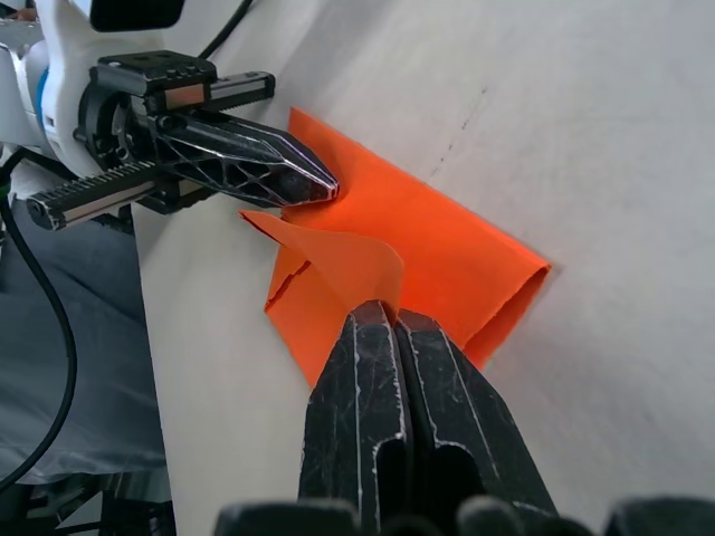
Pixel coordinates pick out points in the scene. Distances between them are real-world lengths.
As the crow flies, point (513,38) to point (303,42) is 0.118 m.
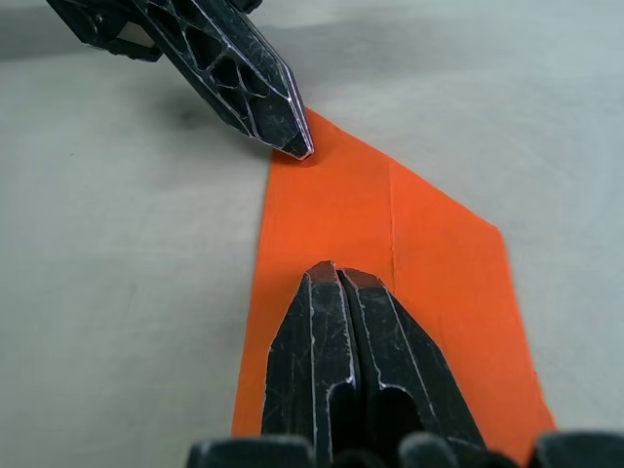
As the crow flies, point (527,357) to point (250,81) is 0.110 m.
